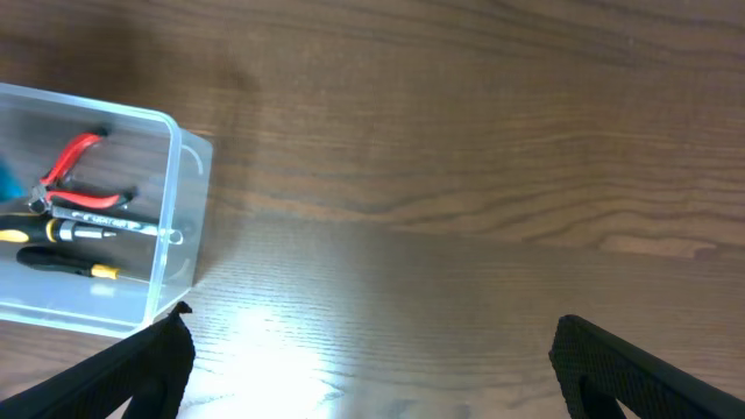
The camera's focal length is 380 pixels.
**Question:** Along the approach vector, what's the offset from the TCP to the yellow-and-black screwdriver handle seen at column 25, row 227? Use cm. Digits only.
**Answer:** 25.9

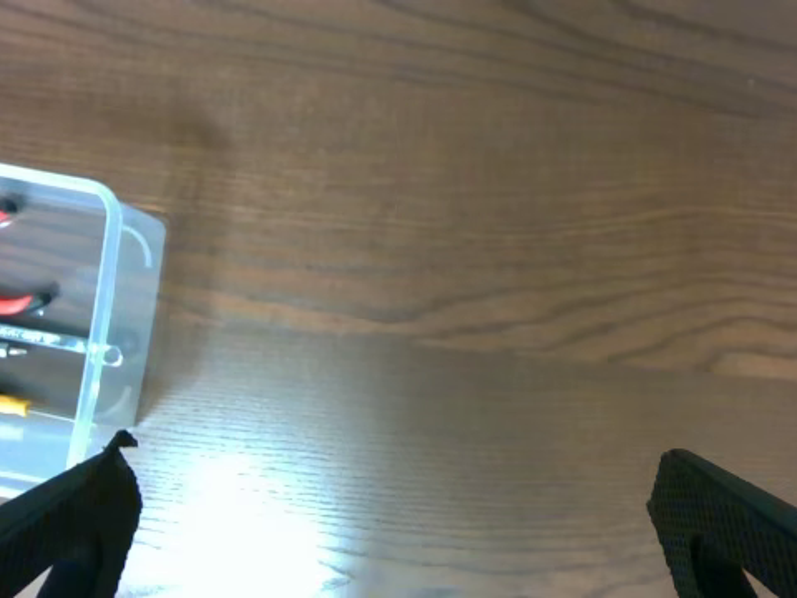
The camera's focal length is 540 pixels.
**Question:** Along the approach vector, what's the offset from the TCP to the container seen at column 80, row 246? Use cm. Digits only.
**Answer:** 30.5

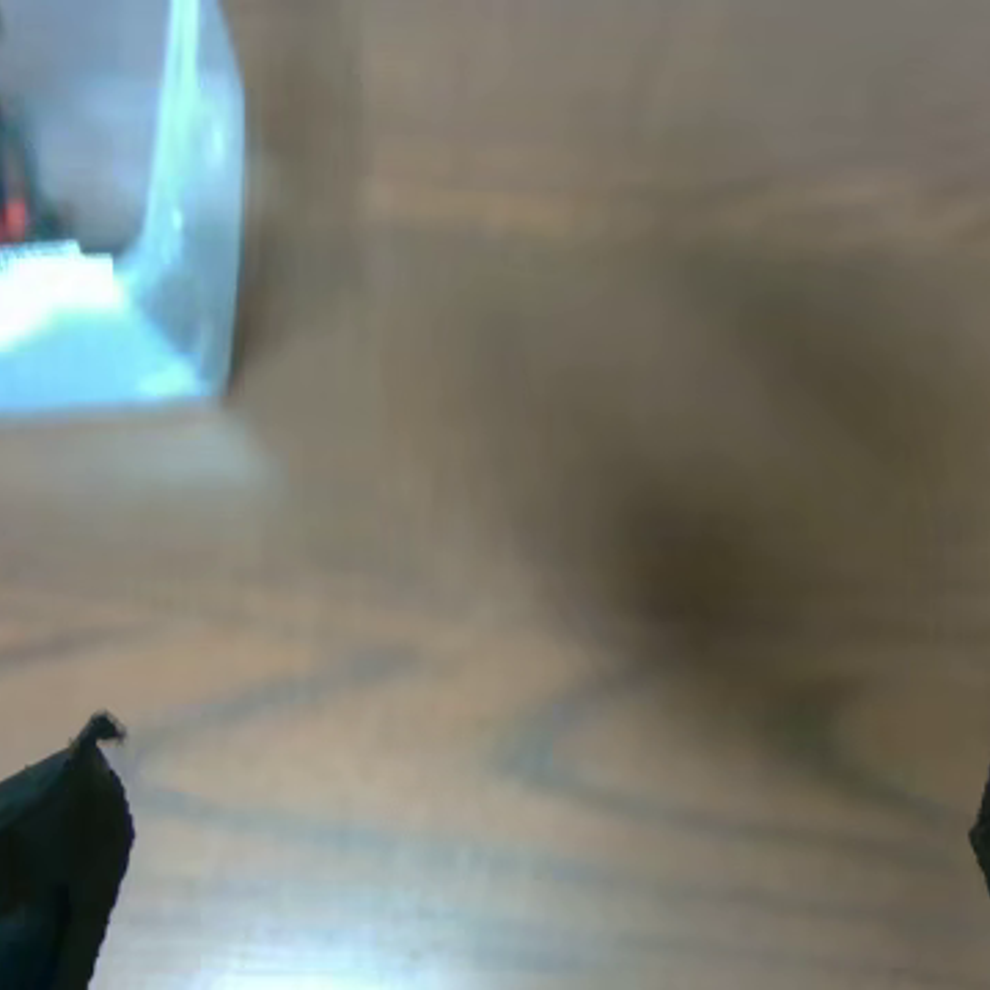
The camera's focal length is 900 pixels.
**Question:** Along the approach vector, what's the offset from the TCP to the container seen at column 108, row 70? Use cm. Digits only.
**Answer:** 37.7

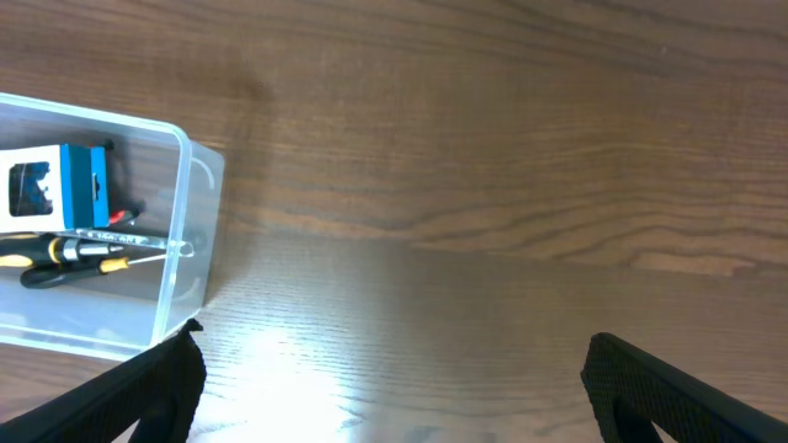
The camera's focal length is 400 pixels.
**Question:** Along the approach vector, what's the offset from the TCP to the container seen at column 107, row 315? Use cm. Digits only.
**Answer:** 25.0

